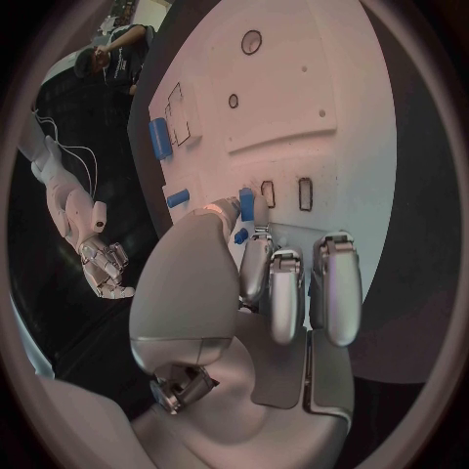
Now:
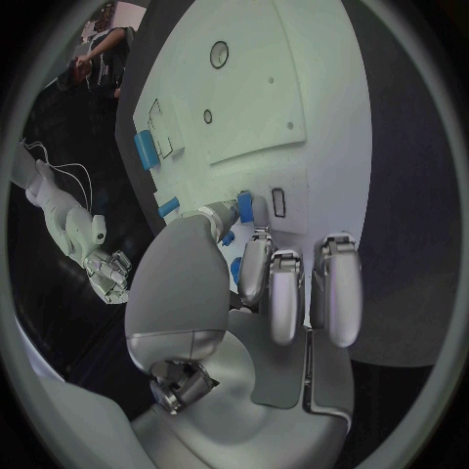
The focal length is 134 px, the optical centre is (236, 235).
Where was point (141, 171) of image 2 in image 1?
[150, 164]
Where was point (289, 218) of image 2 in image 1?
[315, 212]
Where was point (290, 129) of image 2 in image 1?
[322, 117]
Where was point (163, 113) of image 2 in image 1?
[184, 98]
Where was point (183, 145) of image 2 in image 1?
[201, 133]
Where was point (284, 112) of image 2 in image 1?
[316, 100]
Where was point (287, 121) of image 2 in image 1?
[319, 109]
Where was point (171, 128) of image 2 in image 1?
[191, 113]
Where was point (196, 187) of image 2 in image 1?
[211, 178]
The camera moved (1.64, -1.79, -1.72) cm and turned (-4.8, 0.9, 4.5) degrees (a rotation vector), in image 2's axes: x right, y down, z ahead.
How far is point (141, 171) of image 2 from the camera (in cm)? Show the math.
Match in image 1: (150, 164)
Lens distortion: too large to triangulate
Estimated depth: about 31.9 cm
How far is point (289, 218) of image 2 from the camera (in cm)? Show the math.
Match in image 1: (315, 212)
Lens distortion: too large to triangulate
Estimated depth: about 12.5 cm
